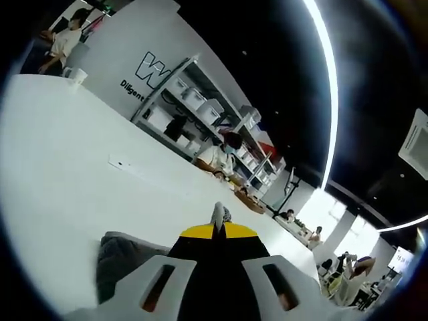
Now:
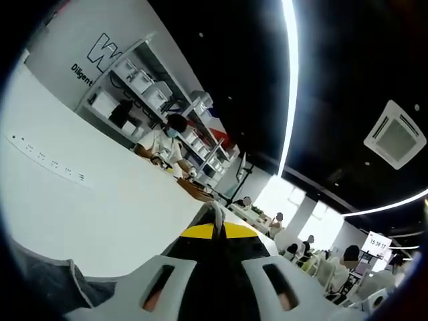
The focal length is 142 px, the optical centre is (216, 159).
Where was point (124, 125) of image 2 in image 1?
[178, 139]
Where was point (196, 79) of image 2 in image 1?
[243, 95]
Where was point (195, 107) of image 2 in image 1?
[245, 122]
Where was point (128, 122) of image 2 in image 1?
[182, 136]
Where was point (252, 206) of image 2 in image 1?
[295, 219]
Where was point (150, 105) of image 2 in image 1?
[204, 121]
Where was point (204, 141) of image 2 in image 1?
[253, 154]
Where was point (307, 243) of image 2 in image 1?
[341, 258]
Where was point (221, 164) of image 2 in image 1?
[268, 176]
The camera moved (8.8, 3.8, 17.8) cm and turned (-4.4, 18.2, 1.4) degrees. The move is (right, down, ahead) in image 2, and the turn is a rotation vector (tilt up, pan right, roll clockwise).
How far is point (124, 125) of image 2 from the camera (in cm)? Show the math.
Same point in image 1: (178, 139)
Lens distortion: too large to triangulate
Depth by eye: about 187.1 cm
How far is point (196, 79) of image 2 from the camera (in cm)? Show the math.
Same point in image 1: (243, 95)
Lens distortion: too large to triangulate
Depth by eye: about 284.7 cm
